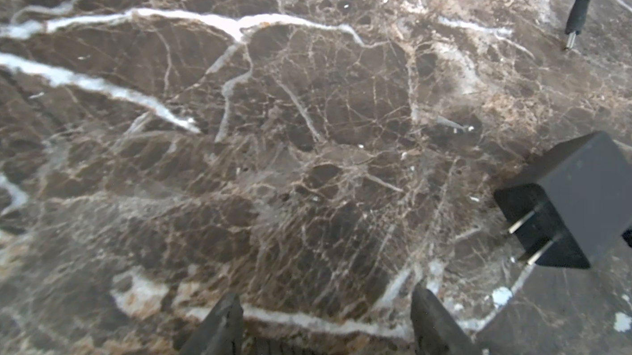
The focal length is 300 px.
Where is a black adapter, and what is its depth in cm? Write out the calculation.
Location: (575, 199)
Opposite edges: (522, 243), (628, 163)
Size in pixels = sqrt((628 - 522)**2 + (243 - 163)**2) = 133 px
Actual size ~ 5.4 cm
Distance from the camera = focal length * actual size / size in pixels = 300 * 5.4 / 133 = 12.2 cm
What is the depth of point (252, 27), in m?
0.136
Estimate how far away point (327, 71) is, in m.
0.138
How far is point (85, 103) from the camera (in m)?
0.111
